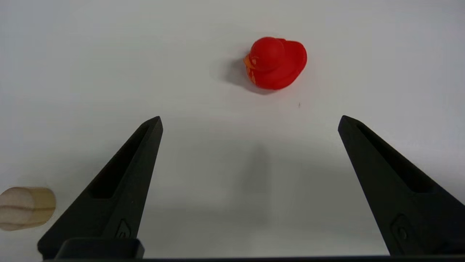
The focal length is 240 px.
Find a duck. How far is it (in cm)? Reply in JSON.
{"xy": [275, 60], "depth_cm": 17.7}
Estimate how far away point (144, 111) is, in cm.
21.2
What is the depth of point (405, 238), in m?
0.075
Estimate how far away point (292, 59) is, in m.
0.188
